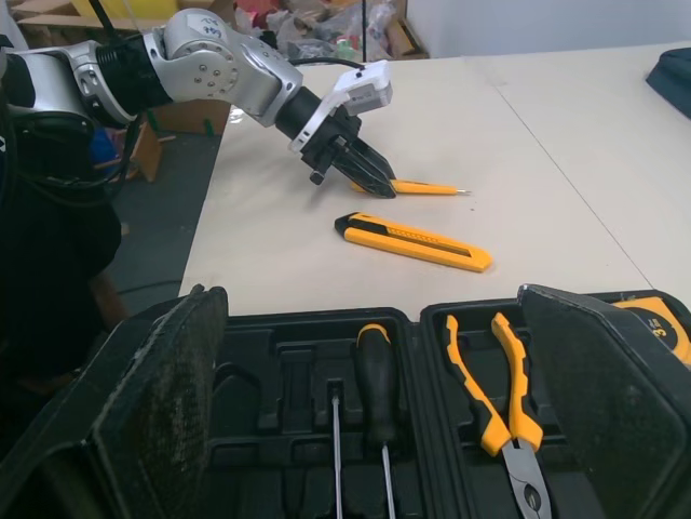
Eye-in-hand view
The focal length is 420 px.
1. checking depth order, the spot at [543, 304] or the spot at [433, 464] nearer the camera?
the spot at [543, 304]
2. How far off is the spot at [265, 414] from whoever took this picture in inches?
~10.2 inches
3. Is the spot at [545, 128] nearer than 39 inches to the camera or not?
yes
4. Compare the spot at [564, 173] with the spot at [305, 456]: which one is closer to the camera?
the spot at [305, 456]
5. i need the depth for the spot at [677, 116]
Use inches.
~20.7 inches
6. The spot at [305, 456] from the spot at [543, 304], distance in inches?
~7.8 inches
